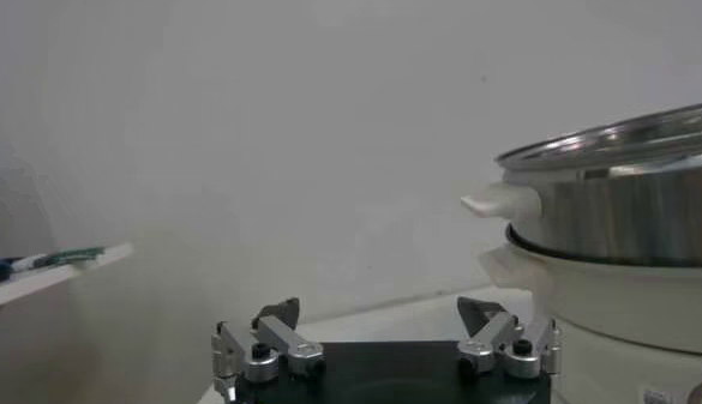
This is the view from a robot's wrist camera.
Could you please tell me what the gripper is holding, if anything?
The gripper does not appear to be holding anything.
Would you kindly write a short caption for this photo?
An open robot gripper faces a pale wall beside a white and metal cooking appliance.
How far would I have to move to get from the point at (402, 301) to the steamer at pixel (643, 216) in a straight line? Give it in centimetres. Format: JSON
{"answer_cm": 47.8}
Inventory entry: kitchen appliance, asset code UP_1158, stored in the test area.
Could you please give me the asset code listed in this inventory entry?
The asset code is UP_1158.
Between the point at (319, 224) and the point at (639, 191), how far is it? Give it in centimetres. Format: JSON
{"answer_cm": 50.0}
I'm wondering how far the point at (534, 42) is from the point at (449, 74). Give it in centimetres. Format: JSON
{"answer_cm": 13.3}
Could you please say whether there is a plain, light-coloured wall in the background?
Yes, there is.
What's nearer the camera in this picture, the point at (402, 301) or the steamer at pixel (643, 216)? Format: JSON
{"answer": "steamer at pixel (643, 216)"}
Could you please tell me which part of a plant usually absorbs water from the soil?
The roots usually absorb water from the soil.
